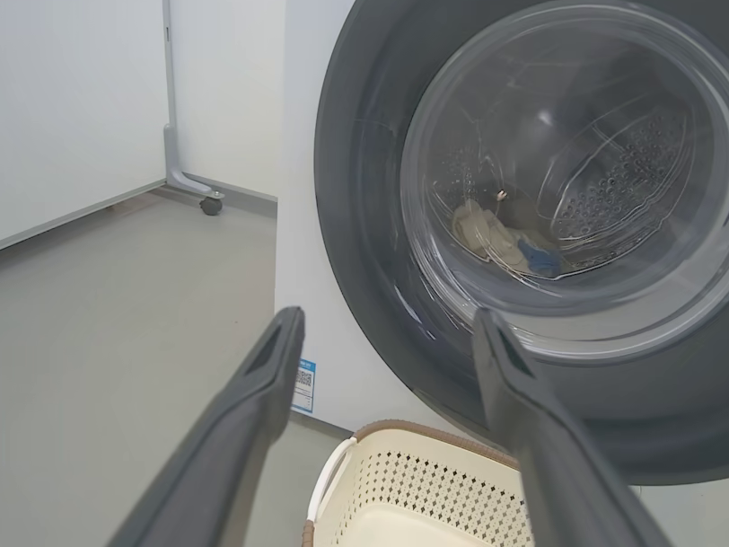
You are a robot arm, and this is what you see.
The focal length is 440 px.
How far back from the lens is pixel <479, 5>? Roughly is fine.
Approximately 14 inches.
Let me know the depth of the basket seen at <434, 491>. Roughly is fine.
Approximately 23 inches.
Looking at this photo, what's the depth of the door seen at <373, 124>? Roughly is fine.
Approximately 17 inches.
